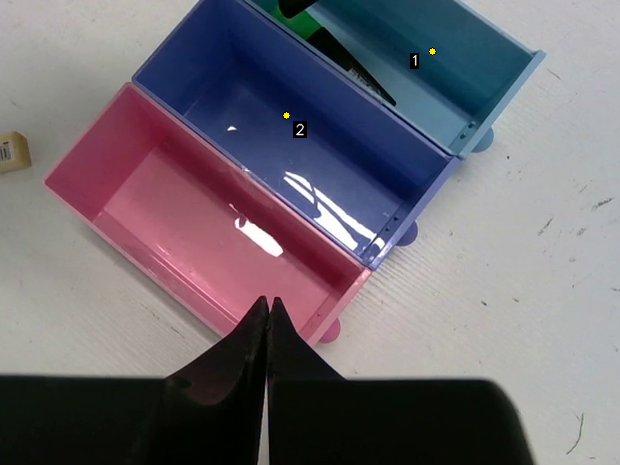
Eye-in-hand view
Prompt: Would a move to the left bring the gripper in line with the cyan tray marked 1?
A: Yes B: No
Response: B

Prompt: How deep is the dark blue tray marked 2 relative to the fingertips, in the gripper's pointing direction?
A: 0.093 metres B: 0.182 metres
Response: B

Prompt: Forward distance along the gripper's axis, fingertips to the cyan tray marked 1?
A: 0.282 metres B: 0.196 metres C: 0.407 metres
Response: B

